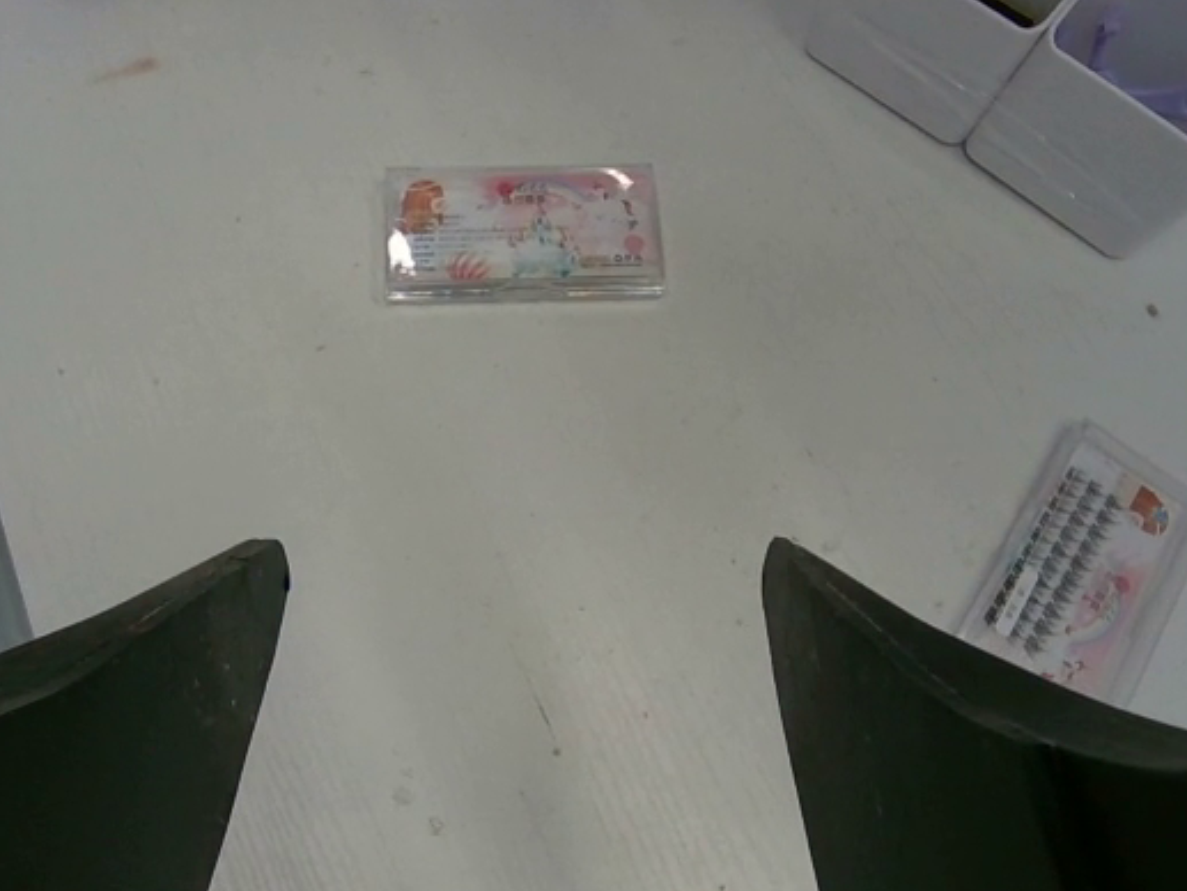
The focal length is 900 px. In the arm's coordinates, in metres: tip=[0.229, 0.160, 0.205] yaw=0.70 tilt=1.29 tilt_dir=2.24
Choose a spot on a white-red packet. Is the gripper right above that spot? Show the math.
White-red packet: pixel (1094, 556)
Where the gripper would land: (496, 714)
Error right in the picture ~ 0.237 m
Error up in the picture ~ 0.064 m
Picture right, in the arm's axes = (cos(yaw), sin(yaw)) = (cos(0.70), sin(0.70)) = (0.765, 0.644)
Picture up, in the arm's axes = (-sin(yaw), cos(yaw)) = (-0.644, 0.765)
Move = error right * picture right + error up * picture up = 0.237 * (0.765, 0.644) + 0.064 * (-0.644, 0.765) = (0.140, 0.202) m
New position = tip + move = (0.229, 0.160) + (0.140, 0.202) = (0.369, 0.362) m
Length of the move = sqrt(0.140**2 + 0.202**2) = 0.246 m
Lined up (within 0.02 m)? 0.246 >= 0.02, so no
